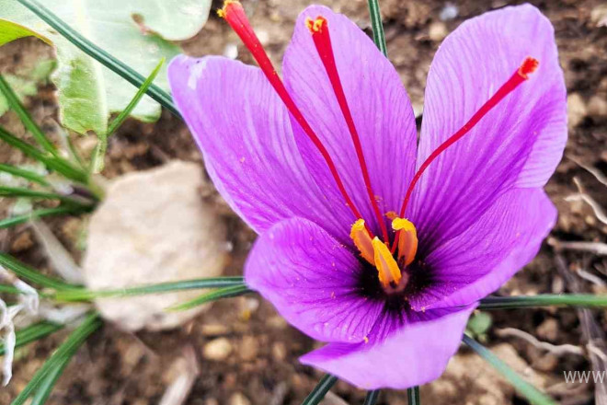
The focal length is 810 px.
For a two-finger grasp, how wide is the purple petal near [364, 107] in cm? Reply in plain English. 1.9cm
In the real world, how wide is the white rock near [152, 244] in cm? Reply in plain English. It's about 3.0cm across.
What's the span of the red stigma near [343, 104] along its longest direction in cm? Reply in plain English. Approximately 3.5cm.
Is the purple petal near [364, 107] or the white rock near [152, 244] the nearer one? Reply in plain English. The purple petal.
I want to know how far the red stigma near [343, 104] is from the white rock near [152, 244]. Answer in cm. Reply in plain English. Looks like 7.0cm.
